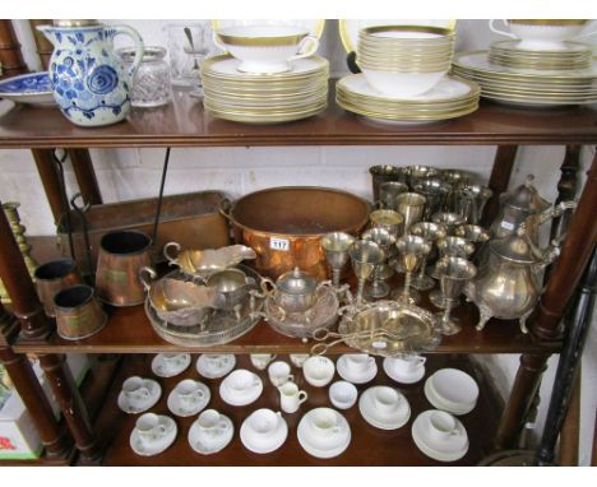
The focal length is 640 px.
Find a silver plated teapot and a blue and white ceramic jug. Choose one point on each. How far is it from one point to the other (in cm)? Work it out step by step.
Silver plated teapot: pixel (510, 278), depth ≈ 133.3 cm
Blue and white ceramic jug: pixel (91, 72), depth ≈ 117.6 cm
Difference across the image ≈ 91.0 cm
Depth difference = 133.3 - 117.6 = 15.7 cm
Total distance = √(difference across the image² + depth difference²) = √(91.0² + 15.7²) = 92.3 cm
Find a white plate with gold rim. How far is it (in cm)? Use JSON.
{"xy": [429, 97], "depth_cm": 119.6}
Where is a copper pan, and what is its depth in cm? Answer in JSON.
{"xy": [294, 226], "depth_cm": 169.1}
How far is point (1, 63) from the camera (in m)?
1.429
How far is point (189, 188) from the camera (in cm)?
168.8
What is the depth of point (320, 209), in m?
1.668
